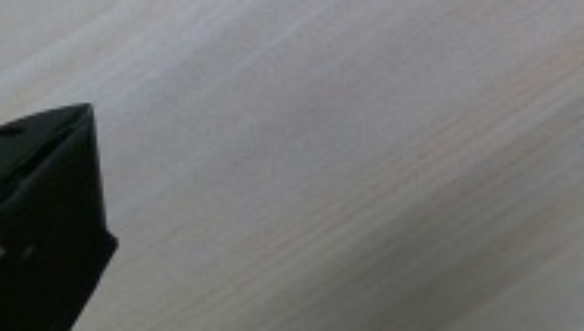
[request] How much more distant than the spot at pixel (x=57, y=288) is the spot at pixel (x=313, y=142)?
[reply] 0.075 metres
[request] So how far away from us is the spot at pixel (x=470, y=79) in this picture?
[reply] 0.152 metres
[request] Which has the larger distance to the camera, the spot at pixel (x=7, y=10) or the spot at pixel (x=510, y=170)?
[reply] the spot at pixel (x=7, y=10)
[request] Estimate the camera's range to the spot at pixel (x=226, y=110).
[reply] 0.162 metres
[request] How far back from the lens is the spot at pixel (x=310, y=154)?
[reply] 0.157 metres
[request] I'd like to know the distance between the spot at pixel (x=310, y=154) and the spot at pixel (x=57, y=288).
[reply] 0.083 metres
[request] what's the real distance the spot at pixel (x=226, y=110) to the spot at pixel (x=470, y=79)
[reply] 0.057 metres
